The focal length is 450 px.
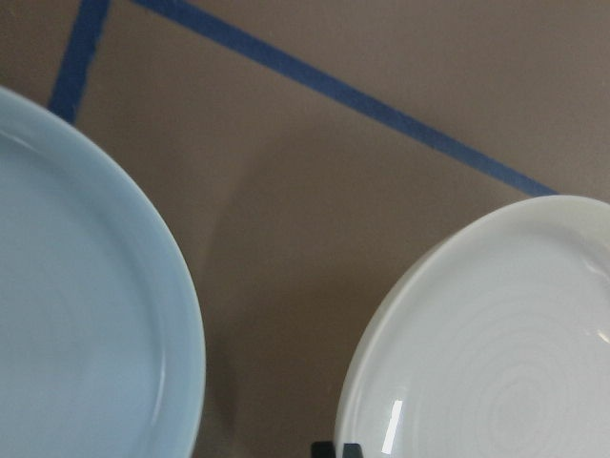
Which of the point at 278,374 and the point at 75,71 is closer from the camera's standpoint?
the point at 75,71

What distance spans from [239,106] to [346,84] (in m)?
0.055

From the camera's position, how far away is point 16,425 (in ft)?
0.509

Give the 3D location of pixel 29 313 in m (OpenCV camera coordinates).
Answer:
(-0.096, 0.026, 0.156)

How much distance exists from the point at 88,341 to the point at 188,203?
0.063m

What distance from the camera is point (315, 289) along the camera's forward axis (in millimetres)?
208

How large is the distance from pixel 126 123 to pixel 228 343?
0.097 m

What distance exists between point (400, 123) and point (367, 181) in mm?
36

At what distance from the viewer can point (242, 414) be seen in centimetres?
19.3

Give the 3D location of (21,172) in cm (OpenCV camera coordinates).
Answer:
(-9.6, -2.2, 15.2)

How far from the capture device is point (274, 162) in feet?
0.647

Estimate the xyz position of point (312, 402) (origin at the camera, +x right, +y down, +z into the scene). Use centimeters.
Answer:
(0.3, 7.6, 20.8)

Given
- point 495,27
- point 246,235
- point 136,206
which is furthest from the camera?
point 495,27

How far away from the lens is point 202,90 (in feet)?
0.601

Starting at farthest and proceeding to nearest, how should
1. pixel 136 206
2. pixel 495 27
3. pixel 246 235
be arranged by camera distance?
pixel 495 27, pixel 246 235, pixel 136 206

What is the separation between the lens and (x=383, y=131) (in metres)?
0.222

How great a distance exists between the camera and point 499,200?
25.7cm

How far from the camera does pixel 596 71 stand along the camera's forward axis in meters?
0.295

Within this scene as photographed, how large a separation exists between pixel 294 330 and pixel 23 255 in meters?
0.111

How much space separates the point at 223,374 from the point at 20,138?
116 millimetres

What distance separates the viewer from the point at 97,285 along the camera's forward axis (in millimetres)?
164

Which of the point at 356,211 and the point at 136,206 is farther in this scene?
the point at 356,211

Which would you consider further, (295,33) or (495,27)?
(495,27)
